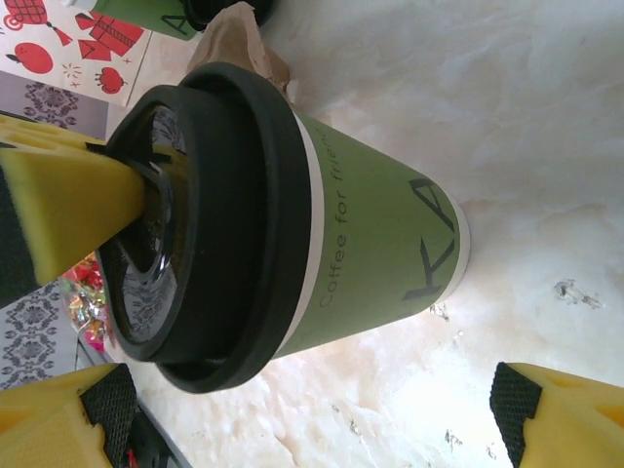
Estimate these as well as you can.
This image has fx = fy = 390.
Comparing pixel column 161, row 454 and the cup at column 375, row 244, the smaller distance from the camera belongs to the cup at column 375, row 244.
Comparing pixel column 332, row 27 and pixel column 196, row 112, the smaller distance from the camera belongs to pixel column 196, row 112.
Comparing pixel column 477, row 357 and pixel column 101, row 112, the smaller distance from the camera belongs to pixel column 477, row 357.
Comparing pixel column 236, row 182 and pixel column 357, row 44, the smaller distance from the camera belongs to pixel column 236, row 182.
